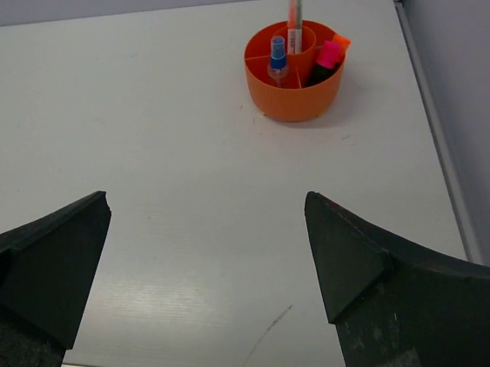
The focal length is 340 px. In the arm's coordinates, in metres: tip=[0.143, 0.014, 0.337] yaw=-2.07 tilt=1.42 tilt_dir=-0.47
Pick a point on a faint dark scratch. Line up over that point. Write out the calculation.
Faint dark scratch: at (268, 330)
Spot straight below the gripper: (264, 305)
Error right in the picture ≈ 0.003 m
Error up in the picture ≈ -0.028 m
Picture right, in the arm's axes = (cos(yaw), sin(yaw)) = (cos(-2.07), sin(-2.07)) = (-0.479, -0.878)
Picture up, in the arm's axes = (-sin(yaw), cos(yaw)) = (0.878, -0.479)
Move = error right × picture right + error up × picture up = 0.003 × (-0.479, -0.878) + (-0.028) × (0.878, -0.479) = (-0.026, 0.011) m
Target = tip + move = (0.143, 0.014) + (-0.026, 0.011) = (0.117, 0.025) m
Length of the move = √((-0.026)² + 0.011²) = 0.028 m
Already lined up (within 0.02 m)? 0.028 ≥ 0.02, so no
